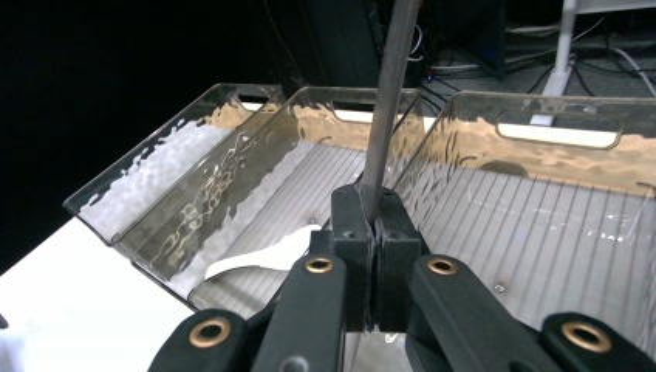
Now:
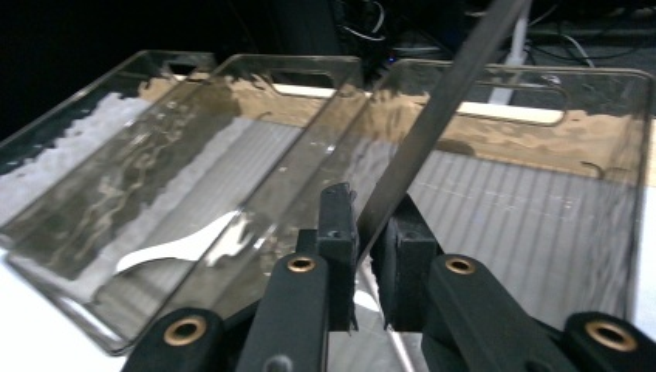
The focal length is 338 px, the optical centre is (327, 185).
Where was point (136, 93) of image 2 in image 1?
[210, 120]
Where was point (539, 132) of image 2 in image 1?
[592, 155]
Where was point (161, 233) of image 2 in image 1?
[242, 244]
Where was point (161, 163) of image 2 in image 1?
[237, 183]
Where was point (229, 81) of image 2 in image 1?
[296, 110]
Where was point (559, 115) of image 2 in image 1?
[612, 140]
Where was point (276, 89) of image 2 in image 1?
[337, 116]
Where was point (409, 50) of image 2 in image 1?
[447, 68]
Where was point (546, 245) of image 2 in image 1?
[603, 260]
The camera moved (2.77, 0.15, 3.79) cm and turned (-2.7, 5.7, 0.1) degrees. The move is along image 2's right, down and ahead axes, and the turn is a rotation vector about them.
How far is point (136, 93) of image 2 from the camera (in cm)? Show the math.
Same point in image 1: (210, 120)
Lens distortion: small
Without the rotation = (210, 120) rotated by (2.7, -5.7, -0.1) degrees = (169, 101)
Parallax in x = 169 − 136 = 33 px
Pixels from centre = 169 − 327 = -158 px
Depth = (focal length × move right − pixels from centre × move ahead) / parallax = (338 × 2.77 − (-158) × 3.79) / 33 = (936.26 − (-598.82)) / 33 = 1535.08 / 33 = 46.5 cm
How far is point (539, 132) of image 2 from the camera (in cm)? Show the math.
Same point in image 1: (592, 155)
Lens distortion: small
Without the rotation = (592, 155) rotated by (2.7, -5.7, -0.1) degrees = (543, 141)
Parallax in y = 141 − 132 = 9 px, too small to triangulate
Estimated depth ≈ 24.4 cm
